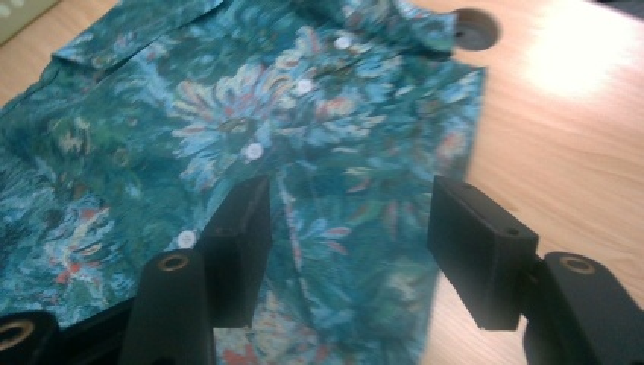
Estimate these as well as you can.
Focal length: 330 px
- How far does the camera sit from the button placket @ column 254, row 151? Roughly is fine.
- 25 cm.
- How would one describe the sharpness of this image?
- Somewhat soft and blurry.
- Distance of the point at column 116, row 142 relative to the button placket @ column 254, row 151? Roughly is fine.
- 11 cm.
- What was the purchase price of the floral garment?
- The photo cannot show that.
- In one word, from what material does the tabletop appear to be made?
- Wood
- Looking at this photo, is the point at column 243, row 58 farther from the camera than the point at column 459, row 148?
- Yes.
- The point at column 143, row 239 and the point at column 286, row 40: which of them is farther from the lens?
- The point at column 286, row 40.
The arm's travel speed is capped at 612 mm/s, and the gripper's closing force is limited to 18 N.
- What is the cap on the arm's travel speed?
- 612 mm/s
